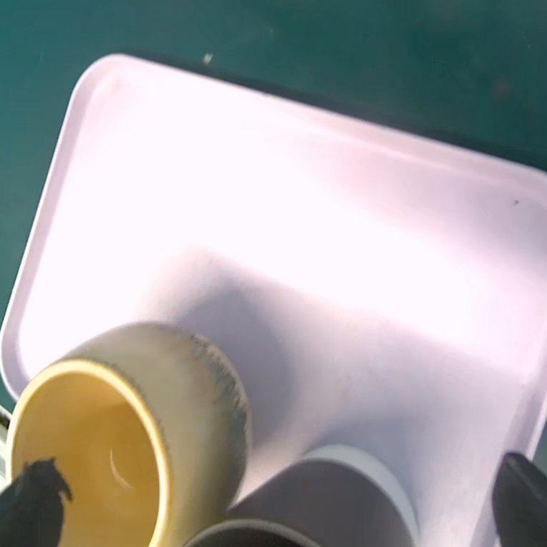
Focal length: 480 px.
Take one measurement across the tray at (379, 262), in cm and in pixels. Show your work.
Physical size ≈ 31.3 cm
Edges: (21, 265), (537, 438)
Size in pixels = sqrt((537 - 21)^2 + (438 - 265)^2) = 544 px
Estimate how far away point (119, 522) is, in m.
0.221
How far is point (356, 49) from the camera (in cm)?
26.4
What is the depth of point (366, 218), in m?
0.251
